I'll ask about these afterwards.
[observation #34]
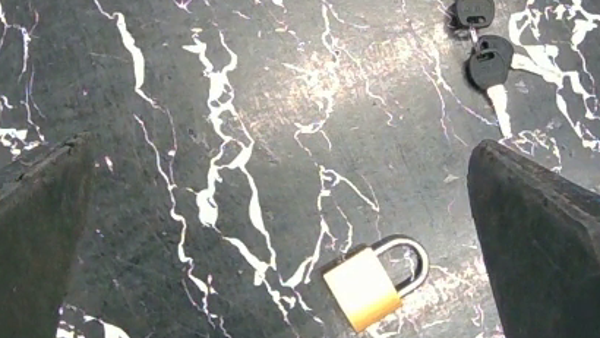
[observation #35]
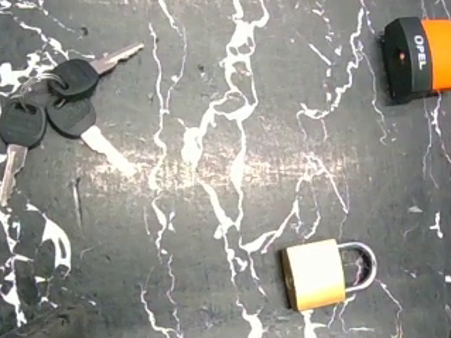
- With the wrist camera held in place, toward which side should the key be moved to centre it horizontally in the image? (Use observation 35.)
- right
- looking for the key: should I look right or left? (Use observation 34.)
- right
